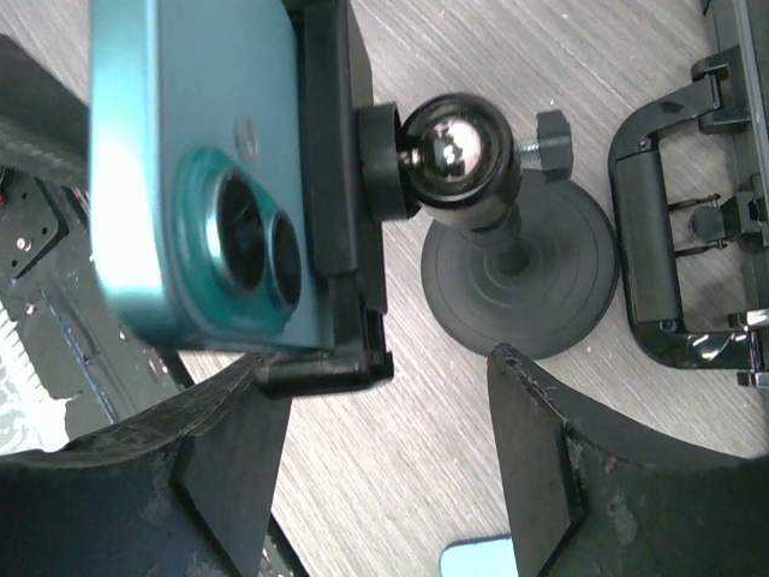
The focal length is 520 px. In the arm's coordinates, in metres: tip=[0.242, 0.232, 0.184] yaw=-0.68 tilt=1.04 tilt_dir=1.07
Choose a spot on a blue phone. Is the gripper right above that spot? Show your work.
Blue phone: pixel (196, 225)
Spot straight below the gripper: (388, 348)
Gap right in the image: about 0.011 m (measured in the arm's xy plane; from this camera angle, the point appears left of the landing spot)
Gap up in the image: about 0.010 m
Image right, in the arm's axes = (cos(yaw), sin(yaw)) = (cos(-0.68), sin(-0.68)) = (0.778, -0.629)
Image up, in the arm's axes = (-sin(yaw), cos(yaw)) = (0.629, 0.778)
Move = gap right * image right + gap up * image up = 0.011 * (0.778, -0.629) + 0.010 * (0.629, 0.778) = (0.015, 0.001) m
Target = tip + move = (0.242, 0.232) + (0.015, 0.001) = (0.257, 0.233) m
Length of the move = sqrt(0.015^2 + 0.001^2) = 0.015 m
Lined up (within 0.02 m)? 0.015 < 0.02, so yes
